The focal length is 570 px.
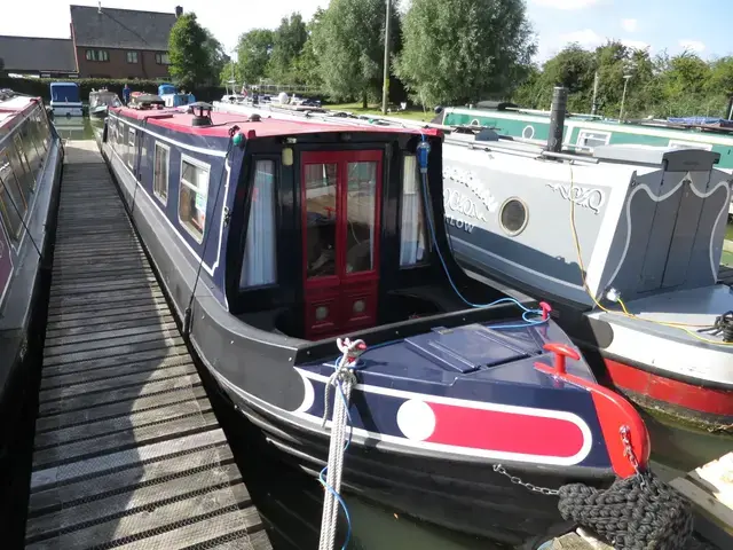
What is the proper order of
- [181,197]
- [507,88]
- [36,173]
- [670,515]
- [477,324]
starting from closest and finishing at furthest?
[670,515]
[477,324]
[181,197]
[36,173]
[507,88]

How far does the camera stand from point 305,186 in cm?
414

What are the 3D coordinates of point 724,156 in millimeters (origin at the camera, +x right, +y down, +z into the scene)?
(6782, -2246, 10734)

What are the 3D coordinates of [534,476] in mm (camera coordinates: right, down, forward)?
(884, 1060, 2986)

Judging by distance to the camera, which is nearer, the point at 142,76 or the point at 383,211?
the point at 383,211

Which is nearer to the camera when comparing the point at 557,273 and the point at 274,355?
the point at 274,355

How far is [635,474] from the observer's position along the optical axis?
277 centimetres

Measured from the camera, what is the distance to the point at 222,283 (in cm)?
411

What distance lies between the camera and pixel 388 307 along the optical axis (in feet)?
15.8

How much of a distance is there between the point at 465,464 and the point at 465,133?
6312mm

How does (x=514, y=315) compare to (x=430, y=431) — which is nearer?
(x=430, y=431)

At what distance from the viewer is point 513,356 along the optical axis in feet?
11.2

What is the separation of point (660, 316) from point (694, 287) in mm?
1138

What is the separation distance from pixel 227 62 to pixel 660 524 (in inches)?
2784

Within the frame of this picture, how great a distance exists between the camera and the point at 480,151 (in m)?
6.96

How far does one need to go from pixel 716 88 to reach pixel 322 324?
29.5 meters

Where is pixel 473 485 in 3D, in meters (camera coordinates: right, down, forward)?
(0.60, 1.17, 3.16)

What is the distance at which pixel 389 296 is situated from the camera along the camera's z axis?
15.7 ft

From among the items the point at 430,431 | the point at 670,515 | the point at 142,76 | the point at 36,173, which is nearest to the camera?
the point at 670,515

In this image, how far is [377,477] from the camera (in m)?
3.40

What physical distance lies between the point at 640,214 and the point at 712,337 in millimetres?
1267

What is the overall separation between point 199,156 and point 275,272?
126 cm

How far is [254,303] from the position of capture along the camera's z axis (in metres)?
4.24
